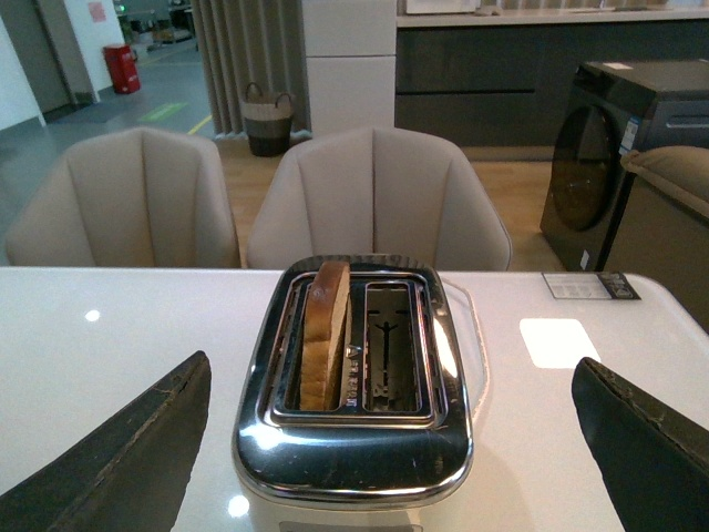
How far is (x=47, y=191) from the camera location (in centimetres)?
91.5

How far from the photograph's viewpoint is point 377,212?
918 mm

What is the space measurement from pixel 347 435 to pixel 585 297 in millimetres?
573

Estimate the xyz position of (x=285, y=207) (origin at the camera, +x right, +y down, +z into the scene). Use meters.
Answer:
(-0.132, -0.120, 0.843)

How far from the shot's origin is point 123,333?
0.659 metres

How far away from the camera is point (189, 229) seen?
94.5 cm

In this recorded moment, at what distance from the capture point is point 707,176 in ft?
4.058

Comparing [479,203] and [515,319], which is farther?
[479,203]

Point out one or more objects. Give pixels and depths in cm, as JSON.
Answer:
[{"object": "shiny silver toaster", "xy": [355, 411], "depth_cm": 28.5}, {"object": "bread", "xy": [327, 334], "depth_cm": 29.9}]

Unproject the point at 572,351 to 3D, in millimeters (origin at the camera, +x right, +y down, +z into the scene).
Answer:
(300, 112, 605)

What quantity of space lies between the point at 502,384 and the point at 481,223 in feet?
1.237

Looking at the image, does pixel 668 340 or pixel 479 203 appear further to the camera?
pixel 479 203

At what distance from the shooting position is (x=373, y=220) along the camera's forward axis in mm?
924

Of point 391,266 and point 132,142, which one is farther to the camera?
point 132,142

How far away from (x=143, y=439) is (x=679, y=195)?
161.9 cm

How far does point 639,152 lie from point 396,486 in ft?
5.654

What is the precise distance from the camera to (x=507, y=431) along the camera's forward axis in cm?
49.4

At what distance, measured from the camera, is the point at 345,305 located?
1.126 feet
